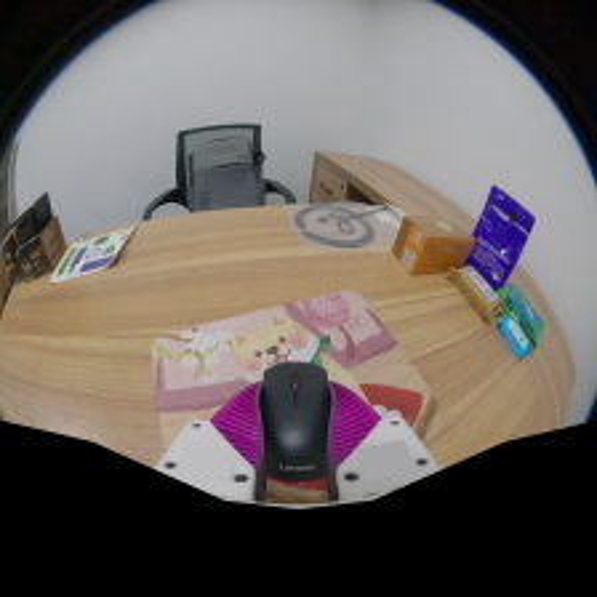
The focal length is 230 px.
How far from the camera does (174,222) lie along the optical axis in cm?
38.7

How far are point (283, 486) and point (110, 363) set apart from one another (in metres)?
0.210

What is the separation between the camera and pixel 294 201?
88.2cm

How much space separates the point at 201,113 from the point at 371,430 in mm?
1553

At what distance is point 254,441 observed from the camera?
8.7 cm

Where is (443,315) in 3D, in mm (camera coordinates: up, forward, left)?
(-27, 291, -210)

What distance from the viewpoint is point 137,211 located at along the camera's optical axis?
124.2 centimetres

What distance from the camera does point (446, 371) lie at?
22.6cm

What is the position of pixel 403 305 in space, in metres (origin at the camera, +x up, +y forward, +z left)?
(-0.011, 0.296, -0.143)

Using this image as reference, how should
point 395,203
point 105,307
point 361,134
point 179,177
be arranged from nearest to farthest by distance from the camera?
1. point 105,307
2. point 395,203
3. point 179,177
4. point 361,134

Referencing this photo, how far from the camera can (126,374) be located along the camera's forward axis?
177 millimetres

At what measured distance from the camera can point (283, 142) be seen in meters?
1.219

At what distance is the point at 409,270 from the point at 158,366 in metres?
0.371

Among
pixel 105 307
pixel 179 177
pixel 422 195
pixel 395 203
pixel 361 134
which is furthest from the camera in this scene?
pixel 361 134

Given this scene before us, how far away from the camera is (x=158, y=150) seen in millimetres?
1019

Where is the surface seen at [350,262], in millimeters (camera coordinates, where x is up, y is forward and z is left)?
(53, 348, -79)

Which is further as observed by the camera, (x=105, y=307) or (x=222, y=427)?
(x=105, y=307)

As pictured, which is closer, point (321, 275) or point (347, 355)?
point (347, 355)

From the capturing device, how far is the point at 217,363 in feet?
0.673

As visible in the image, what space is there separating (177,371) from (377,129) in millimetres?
1722

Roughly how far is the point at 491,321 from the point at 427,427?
24.9 centimetres

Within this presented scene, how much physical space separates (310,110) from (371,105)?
439 millimetres

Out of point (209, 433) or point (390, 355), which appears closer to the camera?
point (209, 433)
